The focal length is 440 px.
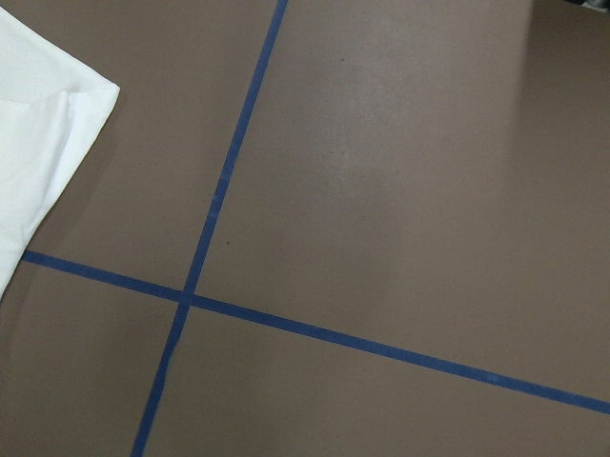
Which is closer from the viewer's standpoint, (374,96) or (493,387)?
(493,387)

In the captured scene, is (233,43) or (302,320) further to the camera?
(233,43)

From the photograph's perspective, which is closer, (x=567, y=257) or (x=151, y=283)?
(x=151, y=283)

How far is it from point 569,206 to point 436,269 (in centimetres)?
14.8

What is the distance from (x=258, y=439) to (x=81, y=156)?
0.971 feet

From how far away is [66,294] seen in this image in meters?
0.382

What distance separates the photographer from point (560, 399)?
1.277ft

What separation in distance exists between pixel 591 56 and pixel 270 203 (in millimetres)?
368

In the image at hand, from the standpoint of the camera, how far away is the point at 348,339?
1.275ft

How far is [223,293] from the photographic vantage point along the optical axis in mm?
390

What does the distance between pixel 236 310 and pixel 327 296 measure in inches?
3.19

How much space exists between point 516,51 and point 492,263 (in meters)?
0.223

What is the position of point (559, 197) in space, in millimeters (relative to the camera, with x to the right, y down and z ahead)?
(244, -29, 425)

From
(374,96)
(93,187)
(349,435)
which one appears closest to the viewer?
(349,435)

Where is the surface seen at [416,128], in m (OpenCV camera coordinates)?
(0.107, -0.097, 0.430)

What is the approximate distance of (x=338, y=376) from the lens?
0.382m

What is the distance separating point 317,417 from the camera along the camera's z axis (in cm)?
37.5

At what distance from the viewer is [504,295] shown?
40.4 cm

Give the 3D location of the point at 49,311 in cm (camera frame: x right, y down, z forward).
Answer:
(-22.1, 7.3, 37.9)

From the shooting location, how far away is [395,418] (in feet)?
1.242

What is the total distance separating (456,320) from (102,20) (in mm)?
445

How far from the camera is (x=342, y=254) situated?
1.321 ft

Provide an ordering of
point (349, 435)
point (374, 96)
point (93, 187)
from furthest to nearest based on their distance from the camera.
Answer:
point (374, 96) > point (93, 187) > point (349, 435)
